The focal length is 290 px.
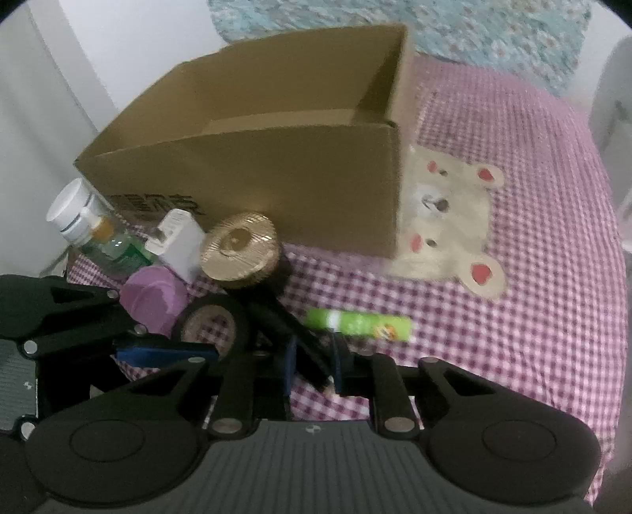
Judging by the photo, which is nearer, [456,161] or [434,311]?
[434,311]

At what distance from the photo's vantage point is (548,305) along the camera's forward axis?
0.473 ft

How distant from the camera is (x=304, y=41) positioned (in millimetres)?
221

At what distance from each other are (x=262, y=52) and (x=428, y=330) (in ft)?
0.971

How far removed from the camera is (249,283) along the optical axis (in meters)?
0.168

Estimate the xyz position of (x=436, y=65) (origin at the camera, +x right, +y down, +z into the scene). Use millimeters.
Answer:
(180, -295, 329)

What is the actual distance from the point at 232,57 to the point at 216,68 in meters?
0.029

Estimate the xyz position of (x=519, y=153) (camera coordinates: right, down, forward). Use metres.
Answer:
(0.196, -0.106, 0.213)

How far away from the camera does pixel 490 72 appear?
29.5 centimetres

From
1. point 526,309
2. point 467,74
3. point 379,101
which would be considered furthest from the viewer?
point 467,74

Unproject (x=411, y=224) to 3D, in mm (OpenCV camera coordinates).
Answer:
(70, -30, 203)

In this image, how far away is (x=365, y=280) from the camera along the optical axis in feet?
0.607

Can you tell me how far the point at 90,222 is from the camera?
0.188m

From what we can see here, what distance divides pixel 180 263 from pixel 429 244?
0.182 m

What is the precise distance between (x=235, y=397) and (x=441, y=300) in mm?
140

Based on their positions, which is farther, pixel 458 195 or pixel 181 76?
pixel 181 76

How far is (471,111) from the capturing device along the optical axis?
0.852 ft

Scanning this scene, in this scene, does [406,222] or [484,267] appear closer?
[484,267]

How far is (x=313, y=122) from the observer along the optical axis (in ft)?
0.941

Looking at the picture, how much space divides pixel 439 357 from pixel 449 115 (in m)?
0.255

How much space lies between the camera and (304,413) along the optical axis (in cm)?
15.0

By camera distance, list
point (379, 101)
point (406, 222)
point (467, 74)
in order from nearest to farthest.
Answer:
point (406, 222), point (379, 101), point (467, 74)

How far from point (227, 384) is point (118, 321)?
109 millimetres
